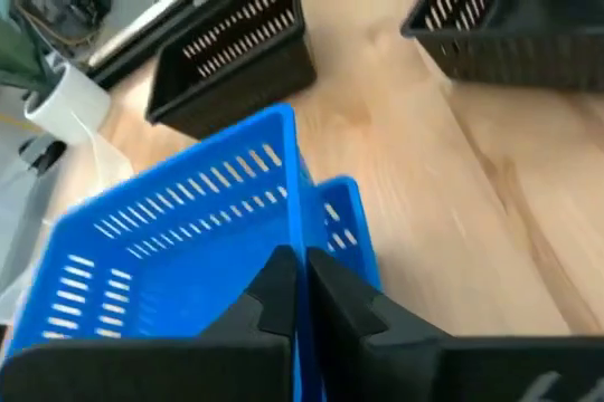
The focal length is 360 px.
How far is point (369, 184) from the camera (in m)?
0.24
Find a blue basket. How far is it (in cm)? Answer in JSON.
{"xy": [160, 249], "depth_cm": 21.4}
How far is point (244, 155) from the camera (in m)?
0.17
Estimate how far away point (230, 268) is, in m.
0.19
